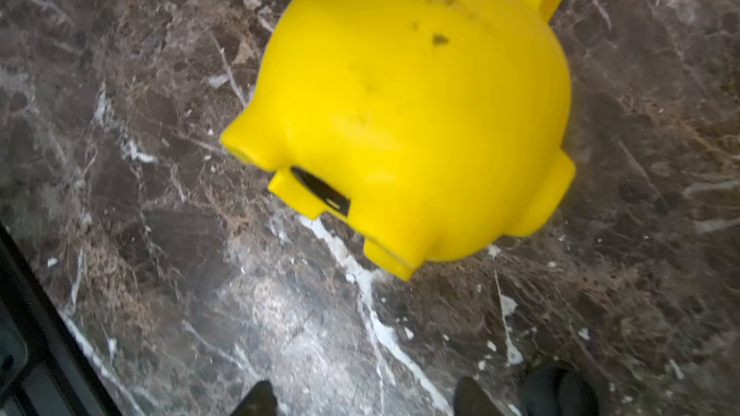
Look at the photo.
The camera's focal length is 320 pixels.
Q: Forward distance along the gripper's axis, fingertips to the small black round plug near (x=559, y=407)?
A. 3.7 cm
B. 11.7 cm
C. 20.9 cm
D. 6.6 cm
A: A. 3.7 cm
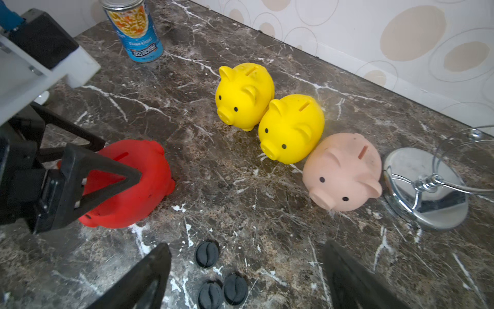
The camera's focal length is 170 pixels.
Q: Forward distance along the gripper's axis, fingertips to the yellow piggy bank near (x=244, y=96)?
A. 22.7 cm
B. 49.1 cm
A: A. 22.7 cm
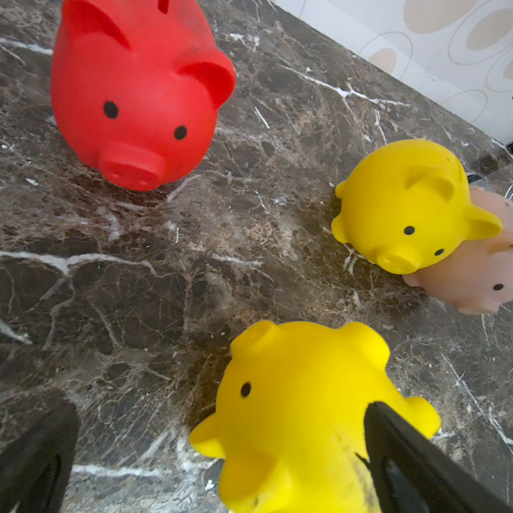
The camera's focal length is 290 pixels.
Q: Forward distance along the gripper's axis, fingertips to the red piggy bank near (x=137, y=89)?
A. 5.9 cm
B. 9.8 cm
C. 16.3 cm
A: B. 9.8 cm
